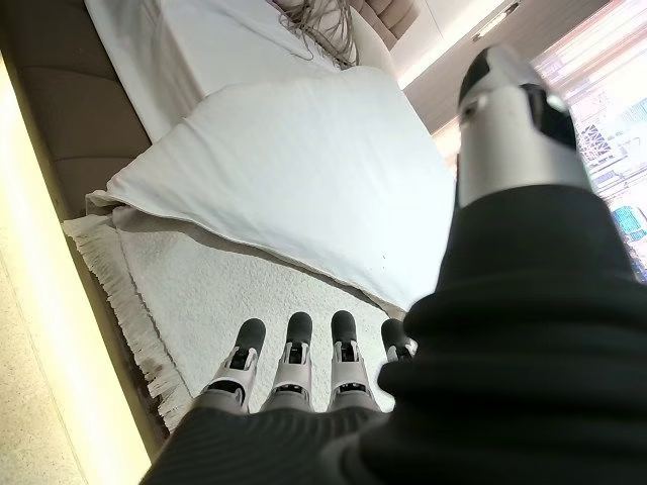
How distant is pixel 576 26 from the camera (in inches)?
93.19

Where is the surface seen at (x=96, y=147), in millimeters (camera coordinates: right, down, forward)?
(-399, -179, 550)

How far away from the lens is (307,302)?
46.0cm

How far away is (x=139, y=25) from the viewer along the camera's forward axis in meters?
0.653

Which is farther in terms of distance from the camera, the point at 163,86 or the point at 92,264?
the point at 163,86

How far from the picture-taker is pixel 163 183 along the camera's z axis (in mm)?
434

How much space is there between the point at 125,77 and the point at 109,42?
9.5 cm

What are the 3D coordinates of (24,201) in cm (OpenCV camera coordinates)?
(-56.7, -8.9, 58.9)

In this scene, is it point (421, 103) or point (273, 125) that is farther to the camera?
point (421, 103)

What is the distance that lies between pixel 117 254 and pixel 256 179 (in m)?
0.226

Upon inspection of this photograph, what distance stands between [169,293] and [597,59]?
10.801 ft

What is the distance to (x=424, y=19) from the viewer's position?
236.6 cm

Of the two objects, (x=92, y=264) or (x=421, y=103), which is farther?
(x=421, y=103)

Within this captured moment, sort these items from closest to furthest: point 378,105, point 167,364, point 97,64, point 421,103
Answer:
point 167,364
point 97,64
point 378,105
point 421,103

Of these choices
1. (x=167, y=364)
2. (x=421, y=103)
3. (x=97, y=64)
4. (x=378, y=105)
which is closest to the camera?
(x=167, y=364)

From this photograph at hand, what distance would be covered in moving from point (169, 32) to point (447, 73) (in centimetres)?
291.0

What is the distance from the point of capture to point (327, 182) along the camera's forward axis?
21.75 inches

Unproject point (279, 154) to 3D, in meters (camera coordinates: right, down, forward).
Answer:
(-0.070, -0.155, 0.511)

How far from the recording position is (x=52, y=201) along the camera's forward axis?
1.626 feet

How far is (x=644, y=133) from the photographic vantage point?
7.402 feet

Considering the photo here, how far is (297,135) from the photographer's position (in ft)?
1.833

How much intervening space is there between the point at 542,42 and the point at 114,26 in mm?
3142

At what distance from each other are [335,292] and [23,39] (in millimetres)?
743
